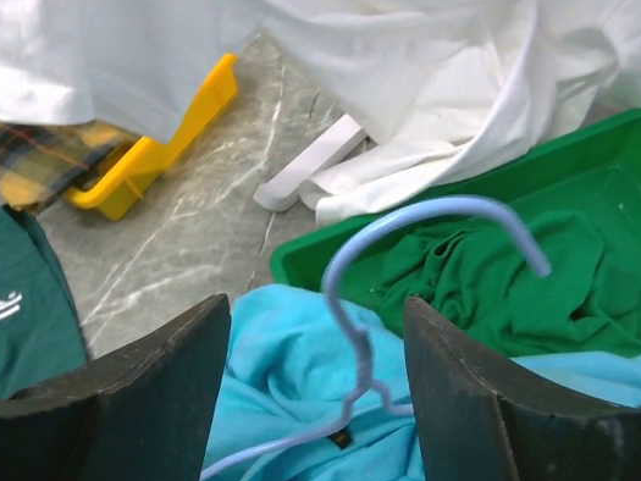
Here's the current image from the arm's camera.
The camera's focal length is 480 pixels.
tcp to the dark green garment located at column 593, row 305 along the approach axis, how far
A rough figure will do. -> 9 cm
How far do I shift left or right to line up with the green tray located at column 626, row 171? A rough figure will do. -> right by 29 cm
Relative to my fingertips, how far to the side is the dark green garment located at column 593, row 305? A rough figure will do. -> right by 17 cm
